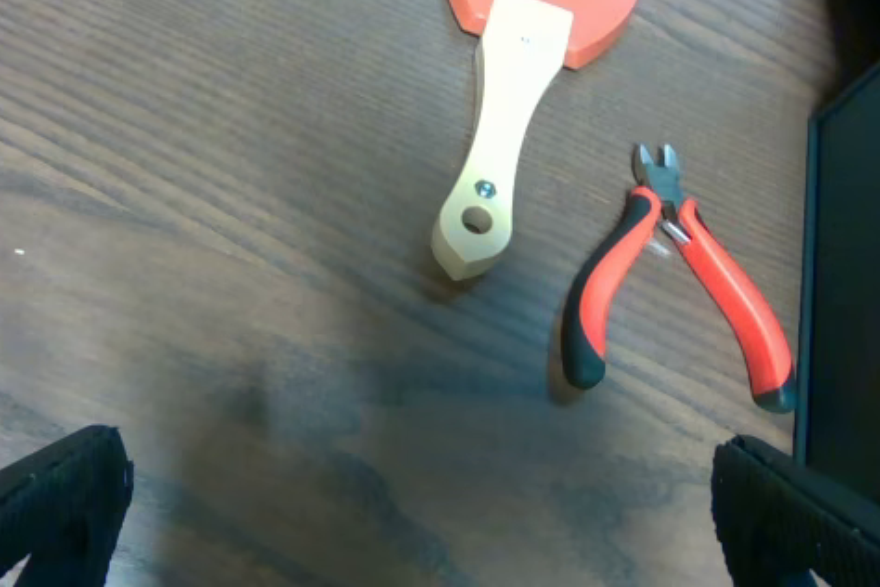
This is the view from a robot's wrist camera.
Q1. how much the gripper must go left-right, up-down and front-back for touching the cream handle @ (528, 26)?
A1. Right by 4.2 centimetres; up by 4.8 centimetres; forward by 18.7 centimetres.

